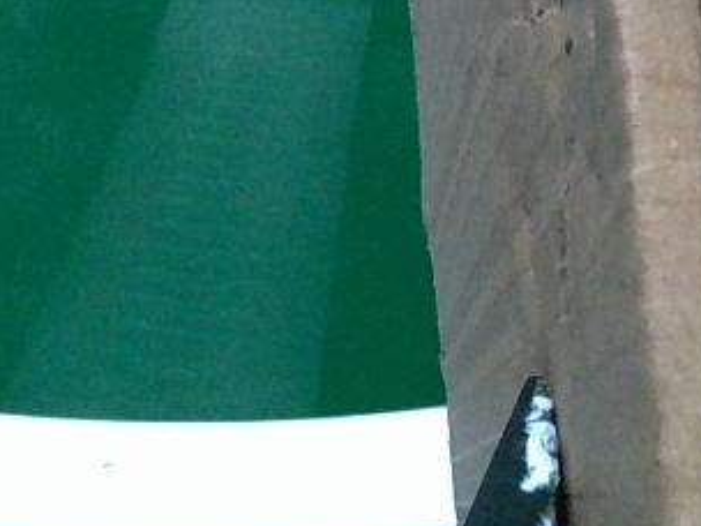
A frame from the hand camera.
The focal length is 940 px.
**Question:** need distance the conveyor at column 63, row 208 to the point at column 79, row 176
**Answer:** 0.028 m.

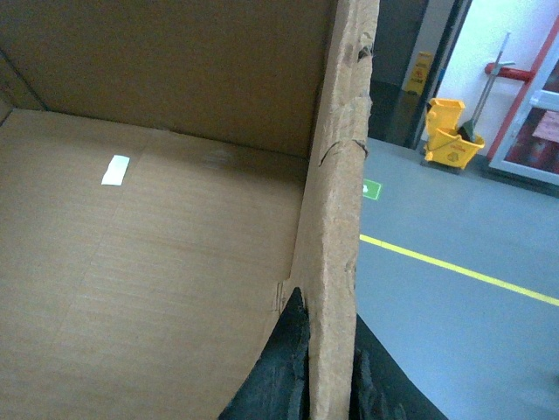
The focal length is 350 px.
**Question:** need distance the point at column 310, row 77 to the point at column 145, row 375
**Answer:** 0.224 m.

